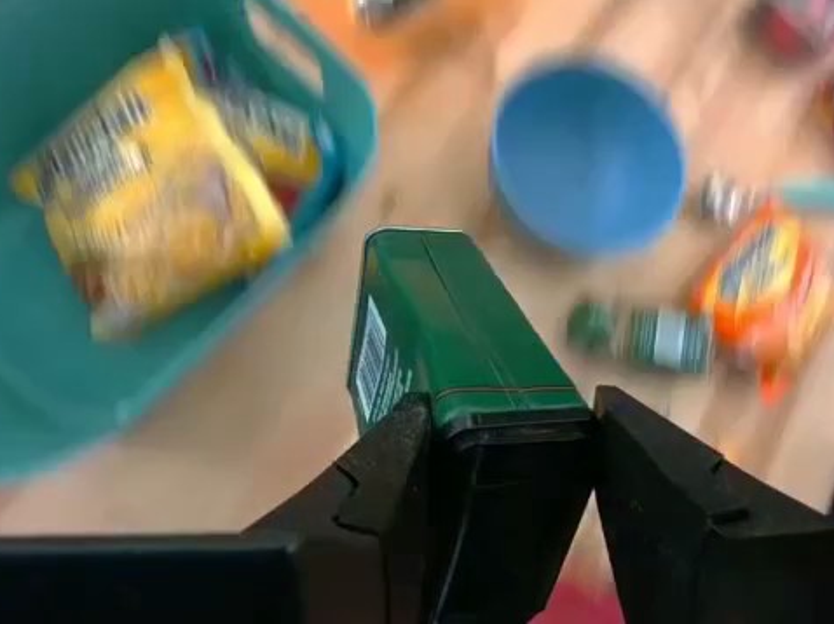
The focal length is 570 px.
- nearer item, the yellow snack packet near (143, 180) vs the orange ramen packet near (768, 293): The yellow snack packet
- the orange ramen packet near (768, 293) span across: 9.8 cm
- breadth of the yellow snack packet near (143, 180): 12.6 cm
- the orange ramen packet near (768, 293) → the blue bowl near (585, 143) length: 19.1 cm
